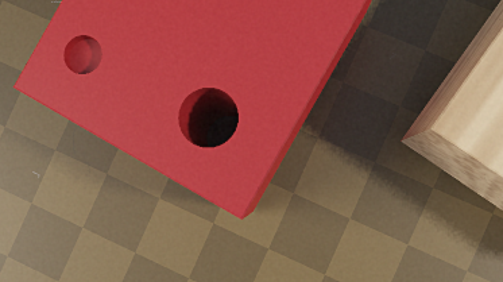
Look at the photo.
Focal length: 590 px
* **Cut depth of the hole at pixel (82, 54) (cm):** 0.4 cm
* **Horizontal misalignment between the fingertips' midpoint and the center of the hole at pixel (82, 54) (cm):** 7.7 cm
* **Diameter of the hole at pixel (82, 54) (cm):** 1.1 cm
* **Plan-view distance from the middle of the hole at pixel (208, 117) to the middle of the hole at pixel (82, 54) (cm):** 4.0 cm
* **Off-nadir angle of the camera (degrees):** 6 deg
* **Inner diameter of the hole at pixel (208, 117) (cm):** 1.7 cm
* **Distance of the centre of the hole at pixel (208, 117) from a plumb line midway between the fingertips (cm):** 4.4 cm
